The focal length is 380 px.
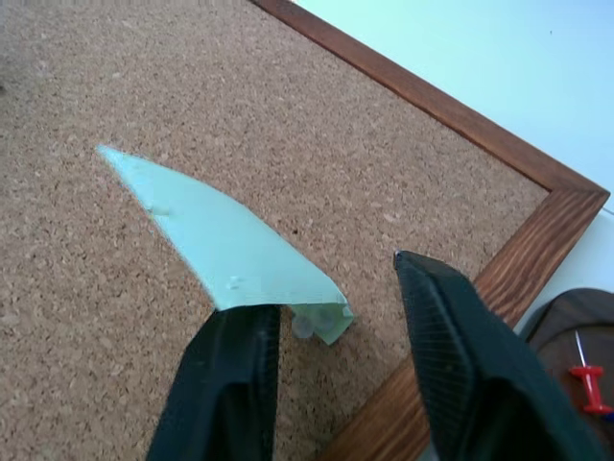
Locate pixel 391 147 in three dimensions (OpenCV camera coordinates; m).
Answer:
(0.041, -0.038, 0.172)

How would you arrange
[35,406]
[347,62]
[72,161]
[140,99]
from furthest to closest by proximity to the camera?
[347,62], [140,99], [72,161], [35,406]

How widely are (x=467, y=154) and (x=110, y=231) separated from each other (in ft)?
0.509

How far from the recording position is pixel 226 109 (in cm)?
17.6

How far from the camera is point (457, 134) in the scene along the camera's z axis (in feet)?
0.594

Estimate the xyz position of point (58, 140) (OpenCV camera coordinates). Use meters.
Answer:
(-0.103, -0.038, 0.156)

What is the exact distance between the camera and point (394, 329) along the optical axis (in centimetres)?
12.3

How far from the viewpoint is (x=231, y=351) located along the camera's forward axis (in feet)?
0.210

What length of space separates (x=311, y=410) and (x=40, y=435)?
0.072 meters

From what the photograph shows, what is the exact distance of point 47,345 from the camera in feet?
0.363

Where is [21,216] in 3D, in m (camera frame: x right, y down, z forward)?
(-0.101, -0.005, 0.134)

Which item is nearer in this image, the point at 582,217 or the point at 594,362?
the point at 594,362

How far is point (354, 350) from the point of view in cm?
11.8

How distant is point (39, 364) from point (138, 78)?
5.38 inches

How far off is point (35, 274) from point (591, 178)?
238mm

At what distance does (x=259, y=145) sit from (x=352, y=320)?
0.281 ft

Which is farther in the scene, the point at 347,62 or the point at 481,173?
the point at 347,62

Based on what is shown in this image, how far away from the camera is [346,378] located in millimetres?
113

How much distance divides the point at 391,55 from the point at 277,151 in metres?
0.109

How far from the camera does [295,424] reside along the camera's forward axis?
10.5 centimetres

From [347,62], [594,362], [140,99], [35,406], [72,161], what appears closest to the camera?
[35,406]

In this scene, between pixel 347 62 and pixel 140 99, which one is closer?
pixel 140 99

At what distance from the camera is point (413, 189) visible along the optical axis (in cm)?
15.8
